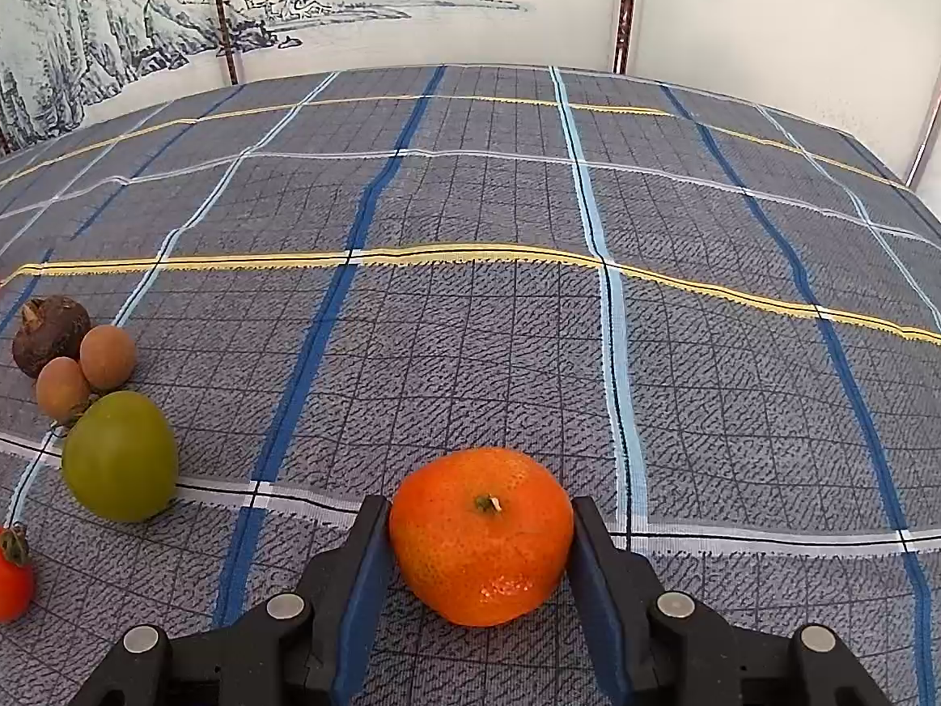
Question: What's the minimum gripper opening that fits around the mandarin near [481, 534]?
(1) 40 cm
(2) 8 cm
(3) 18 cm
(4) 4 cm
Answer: 4

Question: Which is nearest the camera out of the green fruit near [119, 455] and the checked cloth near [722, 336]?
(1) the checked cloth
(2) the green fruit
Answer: 2

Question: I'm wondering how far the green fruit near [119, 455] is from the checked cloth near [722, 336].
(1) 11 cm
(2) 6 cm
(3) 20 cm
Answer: 3

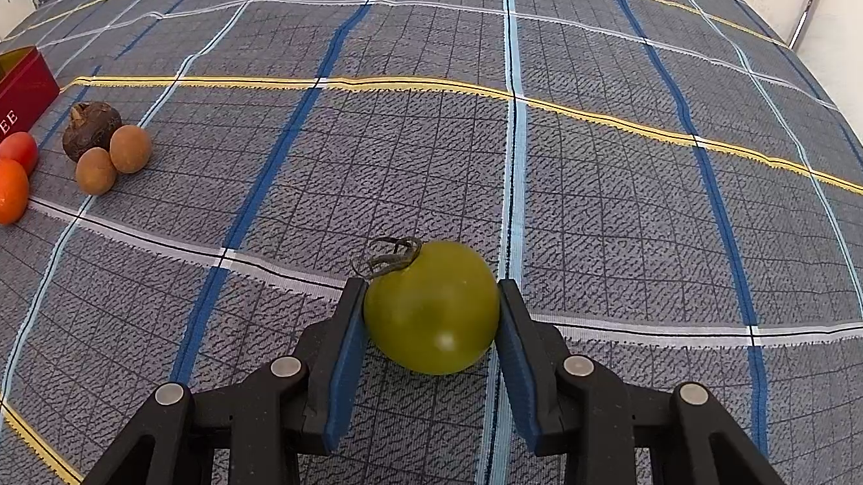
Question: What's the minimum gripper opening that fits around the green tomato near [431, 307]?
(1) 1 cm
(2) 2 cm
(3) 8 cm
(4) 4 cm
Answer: 4

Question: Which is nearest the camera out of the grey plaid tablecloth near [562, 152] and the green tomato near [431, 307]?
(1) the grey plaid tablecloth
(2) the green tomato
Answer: 2

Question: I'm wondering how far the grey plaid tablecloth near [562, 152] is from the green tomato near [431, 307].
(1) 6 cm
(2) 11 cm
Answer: 2

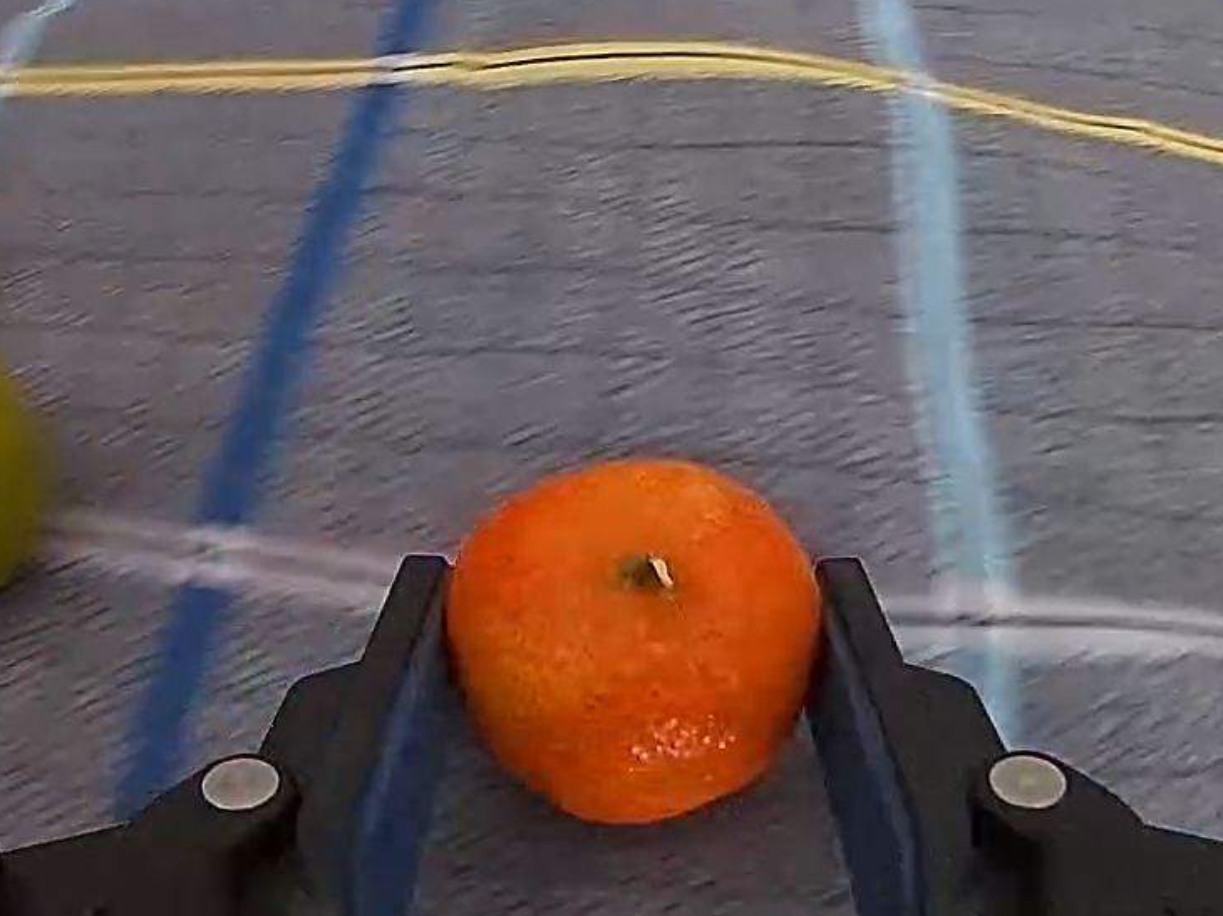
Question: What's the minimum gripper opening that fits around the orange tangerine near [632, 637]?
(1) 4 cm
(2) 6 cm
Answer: 1

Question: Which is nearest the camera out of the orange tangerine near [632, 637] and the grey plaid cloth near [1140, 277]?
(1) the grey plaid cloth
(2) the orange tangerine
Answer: 2

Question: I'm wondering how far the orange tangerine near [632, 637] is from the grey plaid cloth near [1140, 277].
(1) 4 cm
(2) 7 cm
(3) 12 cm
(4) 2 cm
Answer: 3

